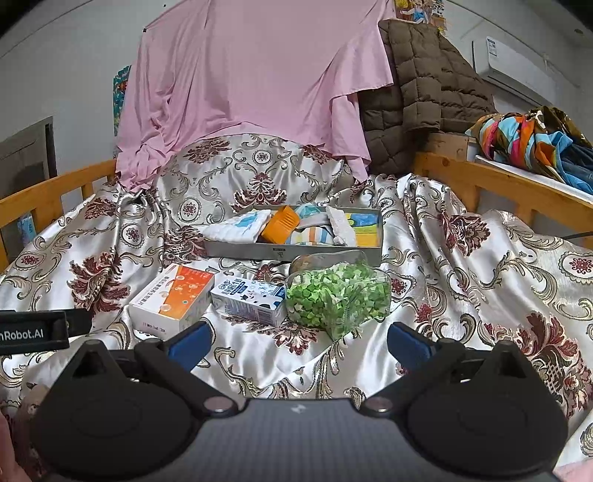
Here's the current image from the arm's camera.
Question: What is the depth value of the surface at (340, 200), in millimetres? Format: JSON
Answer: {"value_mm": 788}

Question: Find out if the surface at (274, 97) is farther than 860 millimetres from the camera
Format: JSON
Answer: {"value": true}

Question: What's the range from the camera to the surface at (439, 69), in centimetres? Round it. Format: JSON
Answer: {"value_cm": 67}

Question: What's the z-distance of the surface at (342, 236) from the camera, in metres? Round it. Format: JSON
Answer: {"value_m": 0.50}

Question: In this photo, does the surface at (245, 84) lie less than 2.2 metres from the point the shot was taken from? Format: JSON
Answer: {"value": true}

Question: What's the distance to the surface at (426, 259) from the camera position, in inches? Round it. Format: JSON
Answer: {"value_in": 19}

